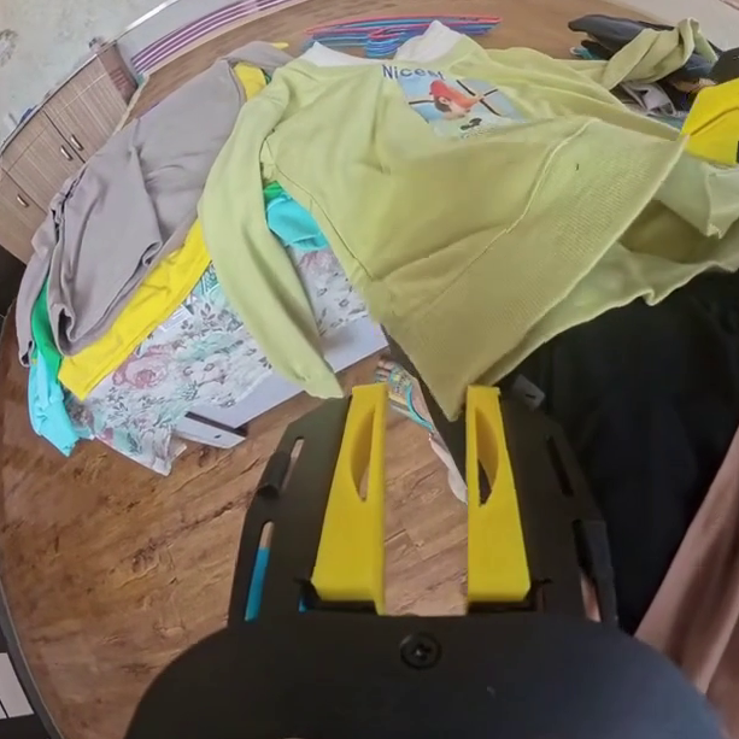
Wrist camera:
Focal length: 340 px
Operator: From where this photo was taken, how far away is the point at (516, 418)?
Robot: 0.094 metres
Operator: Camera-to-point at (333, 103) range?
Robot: 0.325 metres
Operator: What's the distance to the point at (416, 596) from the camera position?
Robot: 0.641 metres
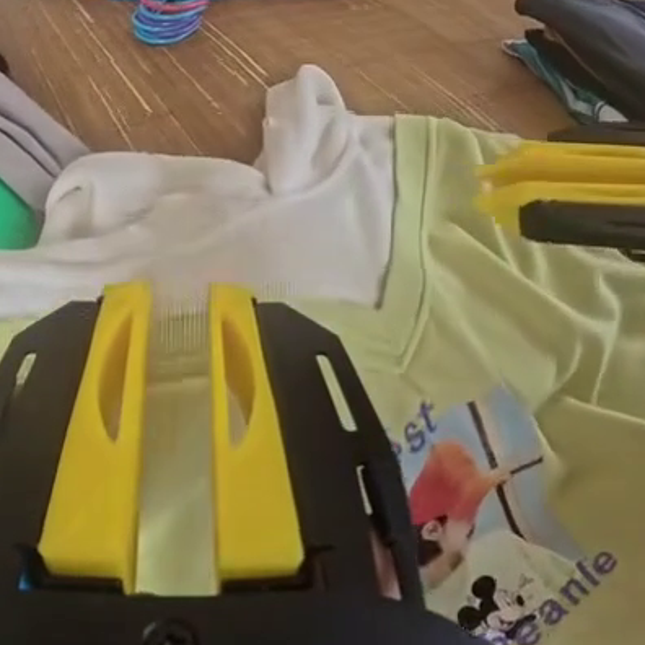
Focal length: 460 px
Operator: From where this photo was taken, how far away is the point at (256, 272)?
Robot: 0.203 metres
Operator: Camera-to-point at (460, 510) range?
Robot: 0.229 metres
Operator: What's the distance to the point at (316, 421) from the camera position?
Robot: 0.087 metres
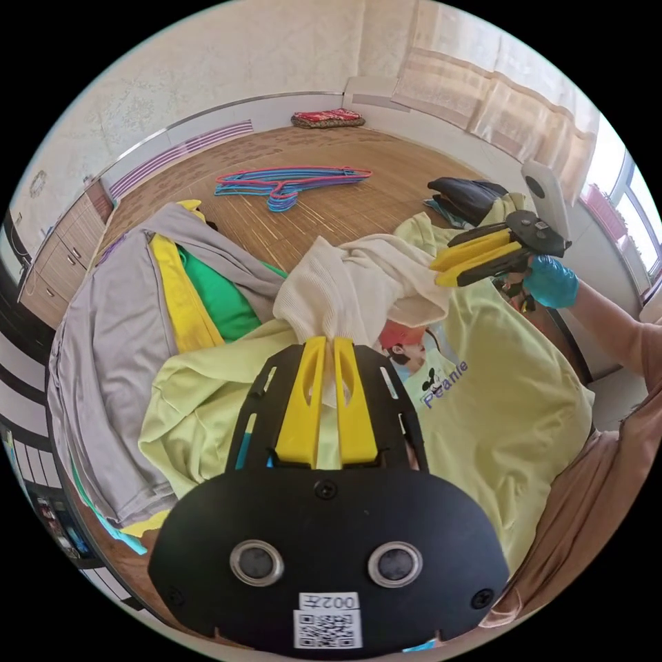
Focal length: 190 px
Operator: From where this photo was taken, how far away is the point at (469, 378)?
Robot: 0.237 metres
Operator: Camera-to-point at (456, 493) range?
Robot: 0.041 metres
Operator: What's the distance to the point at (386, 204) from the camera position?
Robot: 0.420 metres
